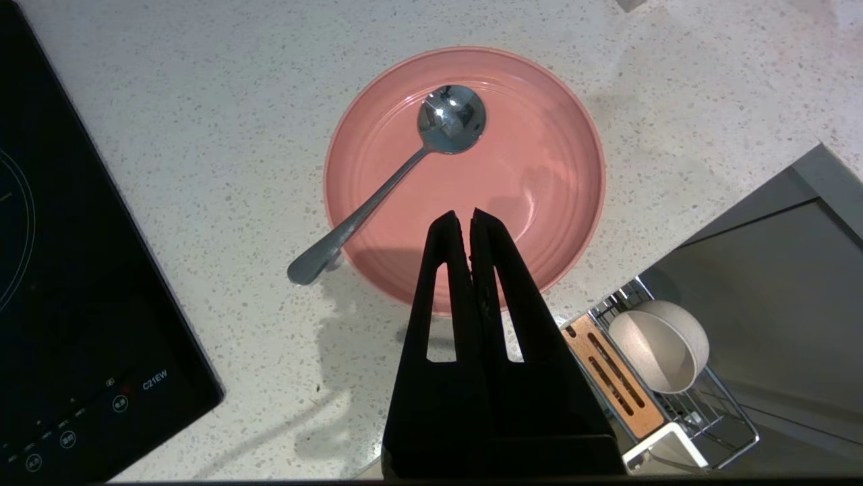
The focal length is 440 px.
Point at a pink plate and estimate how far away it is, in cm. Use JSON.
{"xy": [518, 141], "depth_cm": 32.9}
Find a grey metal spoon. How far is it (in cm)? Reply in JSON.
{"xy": [384, 194], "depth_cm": 33.2}
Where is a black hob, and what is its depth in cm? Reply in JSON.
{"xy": [67, 269], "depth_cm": 36.8}
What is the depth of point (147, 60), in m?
0.41
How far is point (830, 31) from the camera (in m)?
0.31
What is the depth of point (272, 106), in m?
0.38
